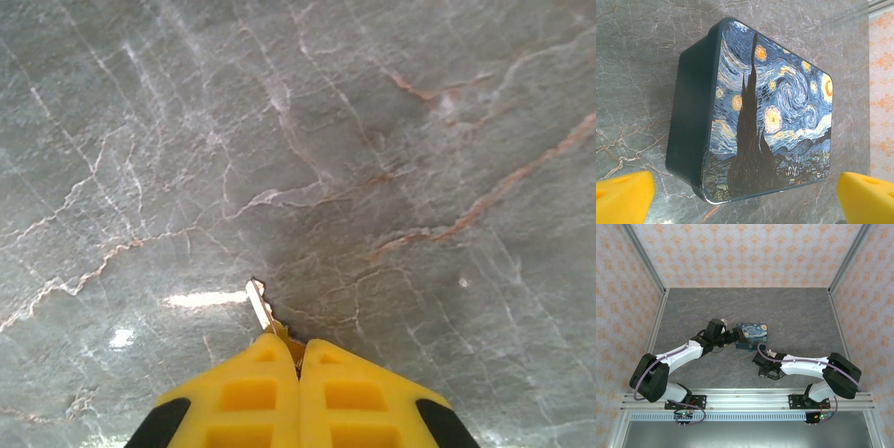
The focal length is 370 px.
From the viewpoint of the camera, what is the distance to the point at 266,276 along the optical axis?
0.09 metres

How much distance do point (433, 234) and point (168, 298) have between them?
6.9 cm

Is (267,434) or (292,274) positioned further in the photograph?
(292,274)

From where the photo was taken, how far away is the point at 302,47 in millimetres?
76

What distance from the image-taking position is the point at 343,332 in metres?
0.09

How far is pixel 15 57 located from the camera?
0.280ft

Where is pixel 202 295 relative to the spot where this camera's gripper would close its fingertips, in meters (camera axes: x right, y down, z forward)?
(-0.026, -0.016, 0.001)

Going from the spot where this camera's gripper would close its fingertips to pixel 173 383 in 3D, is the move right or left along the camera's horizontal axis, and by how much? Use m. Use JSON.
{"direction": "left", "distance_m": 0.037}

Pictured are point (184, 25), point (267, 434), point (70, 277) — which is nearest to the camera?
point (267, 434)

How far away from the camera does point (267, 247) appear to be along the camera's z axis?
8.9 cm

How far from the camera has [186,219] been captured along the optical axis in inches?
3.53

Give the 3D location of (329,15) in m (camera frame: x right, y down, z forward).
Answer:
(0.006, -0.042, 0.074)

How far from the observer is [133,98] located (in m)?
0.08

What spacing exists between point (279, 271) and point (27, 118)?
72 mm

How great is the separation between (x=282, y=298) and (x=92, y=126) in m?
0.06

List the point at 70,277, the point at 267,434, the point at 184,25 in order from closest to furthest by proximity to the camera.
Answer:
the point at 267,434, the point at 184,25, the point at 70,277

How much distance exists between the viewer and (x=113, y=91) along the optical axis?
0.08 meters

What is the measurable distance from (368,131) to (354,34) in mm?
20

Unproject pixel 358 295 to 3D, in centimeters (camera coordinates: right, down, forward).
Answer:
(1.4, 1.8, 8.8)

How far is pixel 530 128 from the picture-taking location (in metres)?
0.07

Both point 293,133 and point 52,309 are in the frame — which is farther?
point 52,309

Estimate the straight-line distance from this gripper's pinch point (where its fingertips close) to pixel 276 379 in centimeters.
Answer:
2.3

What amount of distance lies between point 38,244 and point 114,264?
0.02 meters

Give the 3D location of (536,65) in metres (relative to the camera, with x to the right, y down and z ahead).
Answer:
(0.046, -0.031, 0.071)

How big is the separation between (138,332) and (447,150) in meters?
0.09

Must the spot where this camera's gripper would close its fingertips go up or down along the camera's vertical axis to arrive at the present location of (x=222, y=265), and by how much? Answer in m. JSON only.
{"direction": "up", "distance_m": 0.024}

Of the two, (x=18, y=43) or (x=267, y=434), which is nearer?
(x=267, y=434)
